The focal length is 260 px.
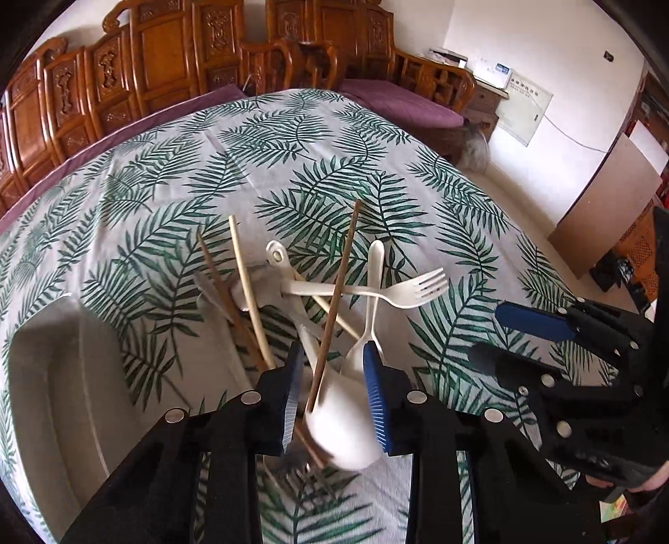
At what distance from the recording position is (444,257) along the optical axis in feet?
0.769

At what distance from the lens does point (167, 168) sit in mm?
270

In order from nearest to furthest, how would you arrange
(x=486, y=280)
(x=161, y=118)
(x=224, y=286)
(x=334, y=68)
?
(x=224, y=286) < (x=486, y=280) < (x=334, y=68) < (x=161, y=118)

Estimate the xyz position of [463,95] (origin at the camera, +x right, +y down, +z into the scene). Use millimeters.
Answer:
(579, -851, 812)

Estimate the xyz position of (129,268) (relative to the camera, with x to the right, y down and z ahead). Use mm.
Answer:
(-192, -16, 185)

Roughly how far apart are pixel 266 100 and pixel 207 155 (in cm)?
23.8

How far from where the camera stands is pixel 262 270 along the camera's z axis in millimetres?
197

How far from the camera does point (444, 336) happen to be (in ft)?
0.620

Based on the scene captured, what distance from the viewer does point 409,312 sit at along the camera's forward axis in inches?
7.76

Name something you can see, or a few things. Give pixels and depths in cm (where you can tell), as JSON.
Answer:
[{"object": "white plastic fork", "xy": [418, 288], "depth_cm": 18.8}, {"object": "brown board", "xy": [606, 201]}, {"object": "big white spoon", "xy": [343, 426], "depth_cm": 12.6}, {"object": "dark brown chopstick", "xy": [334, 301], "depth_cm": 17.4}, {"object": "grey tray", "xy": [50, 376]}]

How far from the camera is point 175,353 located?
15.6cm

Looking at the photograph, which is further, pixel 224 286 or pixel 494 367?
pixel 224 286

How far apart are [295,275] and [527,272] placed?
26.5 cm

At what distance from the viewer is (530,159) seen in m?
1.082

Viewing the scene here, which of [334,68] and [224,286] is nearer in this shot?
[224,286]

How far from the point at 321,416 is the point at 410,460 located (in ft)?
0.237

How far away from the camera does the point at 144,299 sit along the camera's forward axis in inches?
6.81

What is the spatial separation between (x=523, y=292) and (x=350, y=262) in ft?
0.634
